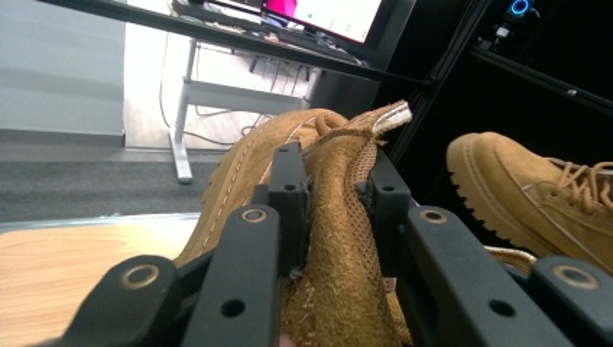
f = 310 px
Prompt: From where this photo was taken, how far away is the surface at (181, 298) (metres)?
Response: The surface at (181, 298) has a depth from the camera of 0.063 metres.

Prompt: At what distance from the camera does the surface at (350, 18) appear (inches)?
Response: In camera coordinates, the surface at (350, 18) has a depth of 65.4 inches.

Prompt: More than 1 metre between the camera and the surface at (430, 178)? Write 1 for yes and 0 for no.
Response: 1

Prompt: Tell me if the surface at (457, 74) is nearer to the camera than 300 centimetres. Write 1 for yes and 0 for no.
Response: 1

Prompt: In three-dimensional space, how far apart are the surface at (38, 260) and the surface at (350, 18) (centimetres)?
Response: The Euclidean distance from the surface at (38, 260) to the surface at (350, 18) measures 168.1 centimetres.

